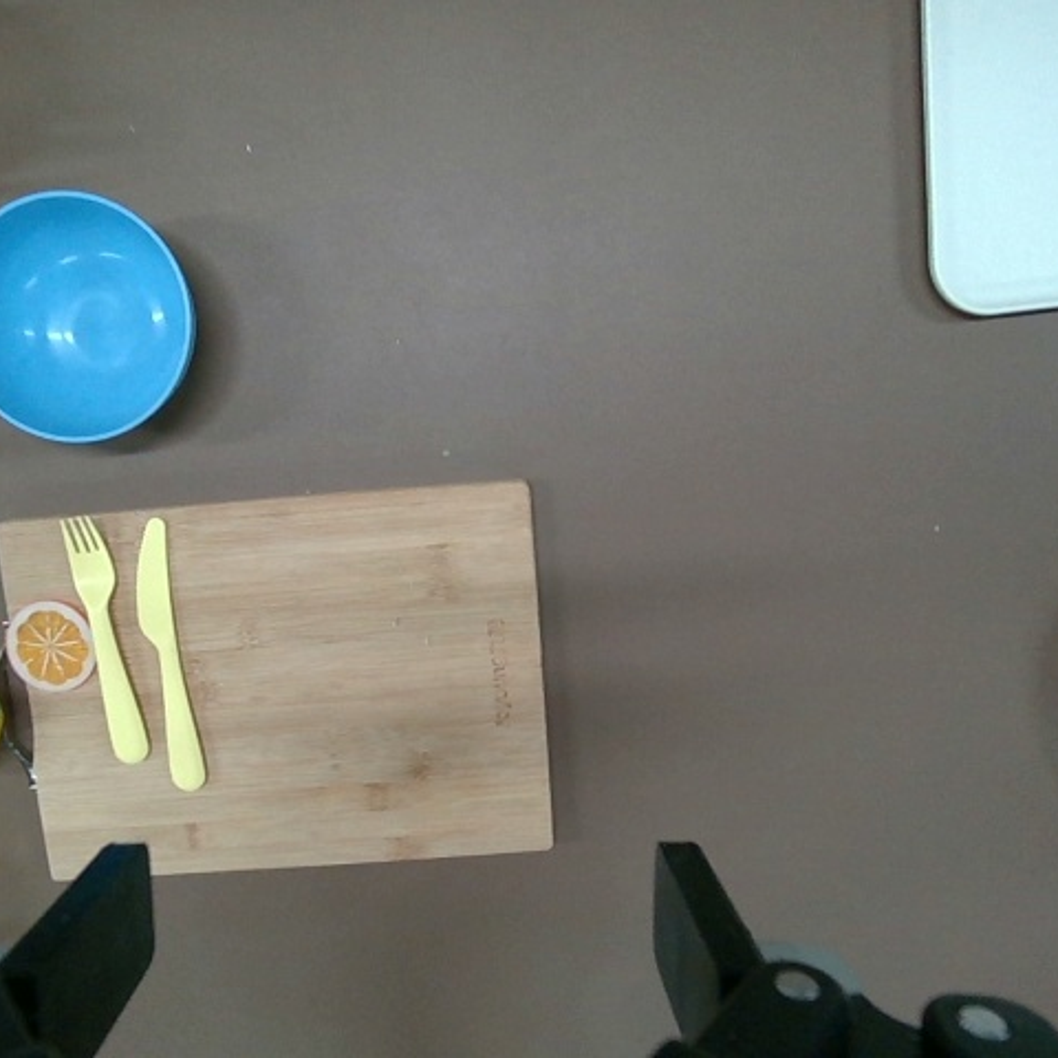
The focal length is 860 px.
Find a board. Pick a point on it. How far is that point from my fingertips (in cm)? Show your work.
Where the fingertips would meet: pixel (405, 861), depth ≈ 16.4 cm
Board: pixel (344, 664), depth ≈ 53.8 cm
Forward = object depth - fingertip depth = 53.8 - 16.4 = 37.4 cm
Right of the fingertips ≈ -6.1 cm
Down from the fingertips ≈ 1.7 cm
Distance = sqrt(forward^2 + right^2 + down^2) = sqrt(37.4^2 + (-6.1)^2 + 1.7^2) = 37.9 cm
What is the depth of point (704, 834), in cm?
56.2
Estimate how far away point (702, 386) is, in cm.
52.1
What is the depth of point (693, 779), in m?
0.556
